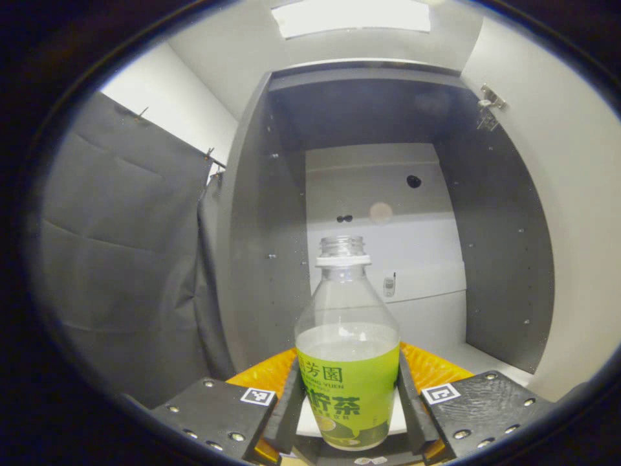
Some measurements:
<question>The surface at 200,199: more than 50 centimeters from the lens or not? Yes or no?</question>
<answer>Yes</answer>
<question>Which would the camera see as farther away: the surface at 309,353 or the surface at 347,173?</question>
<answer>Probably the surface at 347,173.</answer>
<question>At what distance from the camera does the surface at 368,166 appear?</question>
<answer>48.9 centimeters, roughly.</answer>
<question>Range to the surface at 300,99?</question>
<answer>Maybe 30.5 centimeters.</answer>
